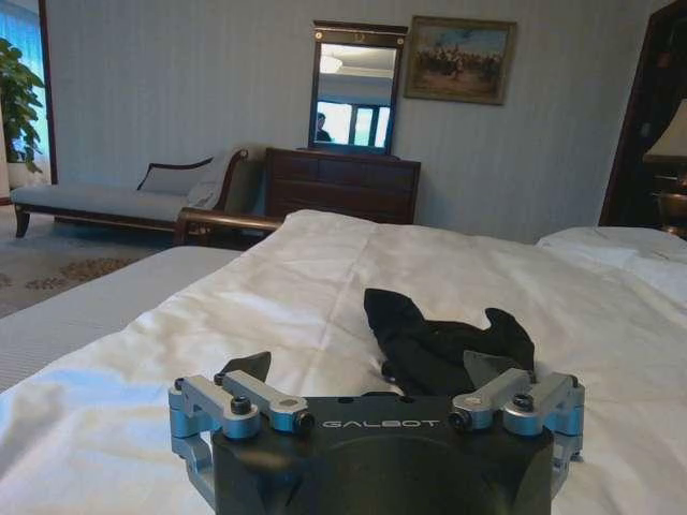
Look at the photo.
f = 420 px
est. distance the clothes at column 440, row 346 to the surface at column 118, row 68:
4.1 meters
est. distance the surface at column 482, row 233 to the surface at column 178, row 264:
2.8 meters
est. distance the surface at column 303, row 67 to the surface at column 380, row 193:
1.3 meters
est. distance the surface at column 610, row 255 to the surface at column 422, row 64:
2.6 meters
the surface at column 118, row 68 or the clothes at column 440, row 346 farther away:
the surface at column 118, row 68
